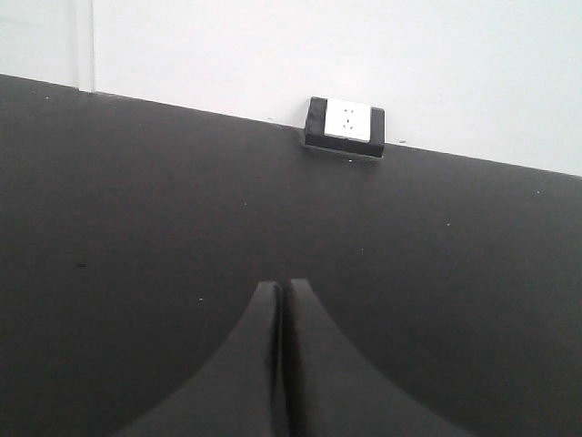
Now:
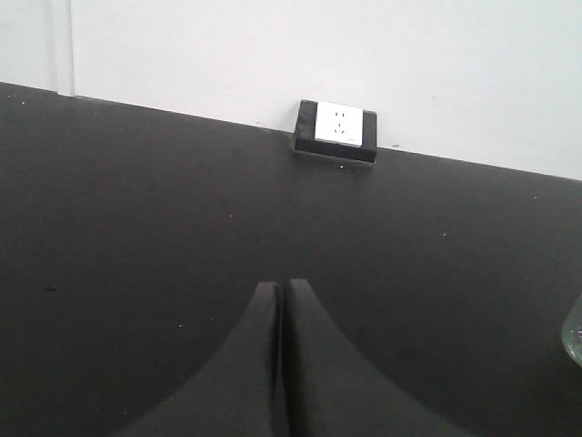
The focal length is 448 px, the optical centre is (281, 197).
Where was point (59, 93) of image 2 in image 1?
[80, 89]
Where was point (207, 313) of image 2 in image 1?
[223, 293]
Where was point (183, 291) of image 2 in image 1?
[200, 273]
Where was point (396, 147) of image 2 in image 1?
[403, 142]
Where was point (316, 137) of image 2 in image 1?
[326, 133]
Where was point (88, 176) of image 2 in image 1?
[110, 167]
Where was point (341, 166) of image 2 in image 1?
[349, 160]
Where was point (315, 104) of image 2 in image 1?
[324, 101]
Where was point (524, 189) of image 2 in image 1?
[527, 185]
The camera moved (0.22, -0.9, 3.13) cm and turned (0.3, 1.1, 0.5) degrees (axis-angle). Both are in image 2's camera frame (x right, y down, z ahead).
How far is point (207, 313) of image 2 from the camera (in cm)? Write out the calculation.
Match in image 1: (223, 293)
Lens distortion: small
With the camera's turn undone = (223, 293) rotated by (-0.3, -1.1, -0.5) degrees = (215, 296)
Shift in y = 296 - 313 = -17 px
Pixels from centre = 296 - 197 = 99 px
Depth = (focal length * move down - pixels from centre * move ahead) / shift = (448 * (-0.9) - 99 * 3.13) / (-17) = (-403.2 - 309.87) / (-17) = -713.07 / (-17) = 41.9 cm
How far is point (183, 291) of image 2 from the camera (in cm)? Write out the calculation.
Match in image 1: (200, 273)
Lens distortion: small
With the camera's turn undone = (200, 273) rotated by (-0.3, -1.1, -0.5) degrees = (192, 276)
Shift in y = 276 - 291 = -15 px
Pixels from centre = 276 - 197 = 79 px
Depth = (focal length * move down - pixels from centre * move ahead) / shift = (448 * (-0.9) - 79 * 3.13) / (-15) = (-403.2 - 247.27) / (-15) = -650.47 / (-15) = 43.4 cm
